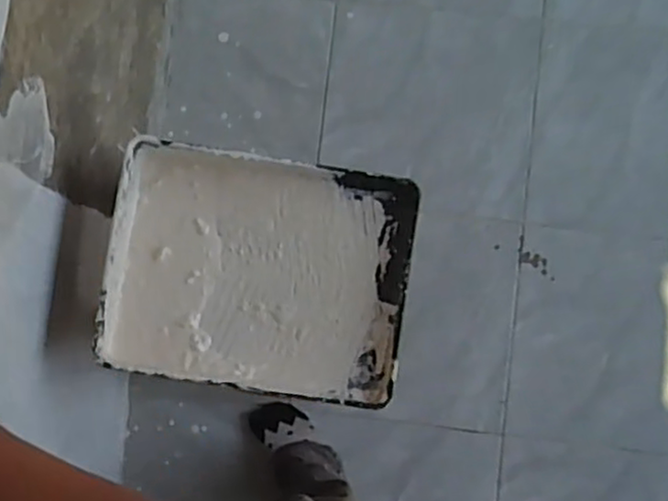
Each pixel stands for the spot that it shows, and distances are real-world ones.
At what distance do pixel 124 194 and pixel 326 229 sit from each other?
0.244m

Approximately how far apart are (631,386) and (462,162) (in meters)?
0.500

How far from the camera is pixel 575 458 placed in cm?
126.5

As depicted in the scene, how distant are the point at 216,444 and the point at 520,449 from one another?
54.2cm

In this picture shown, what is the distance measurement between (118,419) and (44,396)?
1.344ft

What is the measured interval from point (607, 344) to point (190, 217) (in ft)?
2.719

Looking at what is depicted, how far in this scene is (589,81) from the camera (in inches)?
52.66

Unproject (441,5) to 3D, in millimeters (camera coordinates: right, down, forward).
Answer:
(196, -460, 1356)

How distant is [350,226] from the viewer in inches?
33.41

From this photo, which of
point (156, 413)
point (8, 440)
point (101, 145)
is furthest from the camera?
point (156, 413)

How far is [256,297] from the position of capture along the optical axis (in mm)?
841

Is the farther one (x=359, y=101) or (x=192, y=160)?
(x=359, y=101)

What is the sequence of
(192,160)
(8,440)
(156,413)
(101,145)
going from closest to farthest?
1. (8,440)
2. (192,160)
3. (101,145)
4. (156,413)

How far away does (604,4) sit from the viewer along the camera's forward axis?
53.18 inches

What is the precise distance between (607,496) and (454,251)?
1.645 feet

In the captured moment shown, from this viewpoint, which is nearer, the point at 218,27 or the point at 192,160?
the point at 192,160

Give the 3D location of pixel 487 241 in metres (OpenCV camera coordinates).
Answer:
(0.273, -0.015, 1.301)

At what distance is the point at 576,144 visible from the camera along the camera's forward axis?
52.15 inches

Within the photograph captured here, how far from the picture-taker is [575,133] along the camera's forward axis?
1325 mm

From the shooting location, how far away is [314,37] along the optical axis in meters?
1.335

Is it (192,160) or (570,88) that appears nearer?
(192,160)

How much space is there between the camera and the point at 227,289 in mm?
841

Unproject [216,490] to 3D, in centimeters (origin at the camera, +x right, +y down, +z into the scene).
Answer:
(-21.5, 43.6, 123.4)
